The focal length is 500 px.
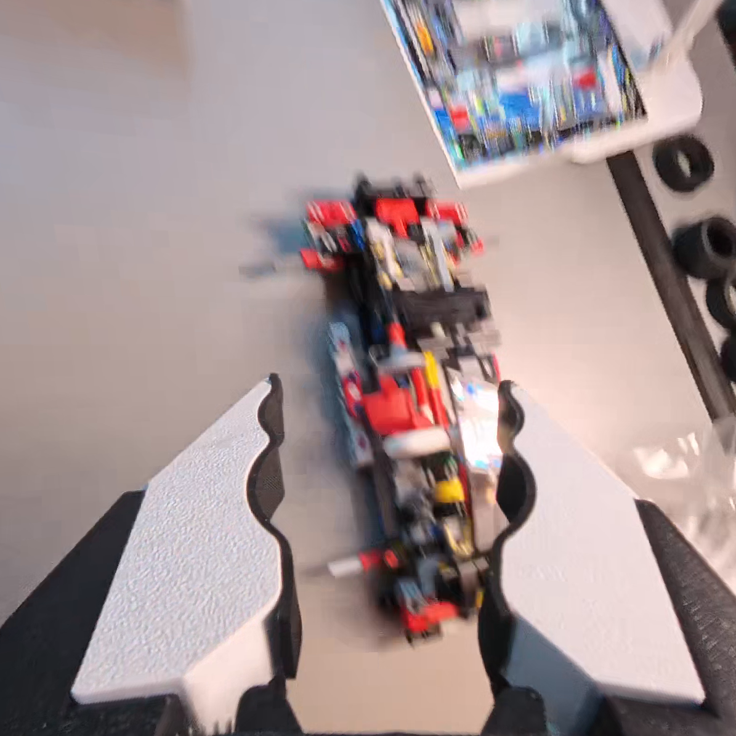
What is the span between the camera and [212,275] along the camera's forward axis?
0.263 meters

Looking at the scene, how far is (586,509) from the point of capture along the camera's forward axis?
3.29 inches

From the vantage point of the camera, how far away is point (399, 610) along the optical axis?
0.759ft

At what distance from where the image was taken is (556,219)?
33.6cm

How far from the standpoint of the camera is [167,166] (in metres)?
0.272

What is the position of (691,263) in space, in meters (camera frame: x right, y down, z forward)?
(0.229, -0.070, 0.349)

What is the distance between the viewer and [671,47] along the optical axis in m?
0.349

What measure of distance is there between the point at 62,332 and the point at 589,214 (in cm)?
32.1

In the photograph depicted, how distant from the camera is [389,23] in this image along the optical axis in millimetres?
337

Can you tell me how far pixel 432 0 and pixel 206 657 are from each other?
1.302 feet

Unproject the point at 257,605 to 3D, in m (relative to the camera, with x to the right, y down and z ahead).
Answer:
(-0.016, 0.035, 0.068)

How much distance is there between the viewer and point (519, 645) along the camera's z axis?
65 mm

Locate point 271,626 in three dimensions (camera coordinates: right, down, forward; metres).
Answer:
(-0.013, 0.037, 0.066)

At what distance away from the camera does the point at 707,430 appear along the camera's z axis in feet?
0.960
